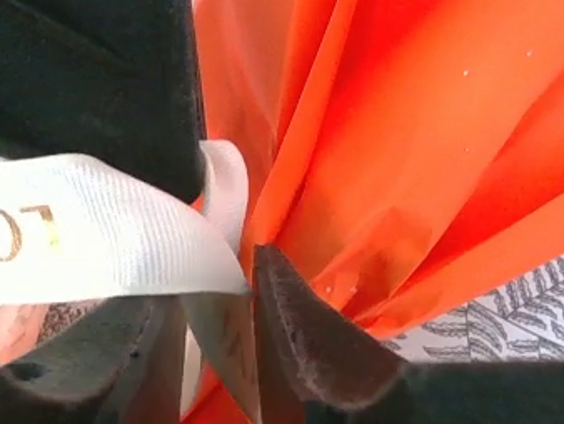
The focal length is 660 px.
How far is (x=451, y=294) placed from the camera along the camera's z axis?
168mm

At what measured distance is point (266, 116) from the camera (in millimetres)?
153

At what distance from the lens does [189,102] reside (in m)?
0.114

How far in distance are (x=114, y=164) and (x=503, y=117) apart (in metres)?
0.085

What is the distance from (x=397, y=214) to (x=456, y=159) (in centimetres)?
1.8

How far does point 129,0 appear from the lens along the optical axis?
0.324 feet

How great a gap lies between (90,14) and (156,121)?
23 millimetres

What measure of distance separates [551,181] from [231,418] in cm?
9.6

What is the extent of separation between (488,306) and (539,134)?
0.072 meters

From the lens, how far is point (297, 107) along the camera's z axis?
15.0cm

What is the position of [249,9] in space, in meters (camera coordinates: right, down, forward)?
(-0.008, -0.050, 0.160)

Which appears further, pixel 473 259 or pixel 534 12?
pixel 473 259

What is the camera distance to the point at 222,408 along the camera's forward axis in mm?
149

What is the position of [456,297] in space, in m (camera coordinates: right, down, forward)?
(0.043, 0.021, 0.169)

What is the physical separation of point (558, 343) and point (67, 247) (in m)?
0.168

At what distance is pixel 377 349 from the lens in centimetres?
8.9

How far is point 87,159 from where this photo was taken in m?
0.113

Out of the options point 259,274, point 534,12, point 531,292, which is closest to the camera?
point 259,274

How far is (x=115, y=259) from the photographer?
0.111 m

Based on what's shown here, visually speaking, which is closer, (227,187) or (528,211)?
(227,187)

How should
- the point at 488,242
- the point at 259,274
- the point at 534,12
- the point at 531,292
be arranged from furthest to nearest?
the point at 531,292
the point at 488,242
the point at 534,12
the point at 259,274

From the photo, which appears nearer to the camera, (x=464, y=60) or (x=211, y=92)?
(x=464, y=60)

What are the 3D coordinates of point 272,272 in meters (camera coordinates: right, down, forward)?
(-0.002, 0.011, 0.123)
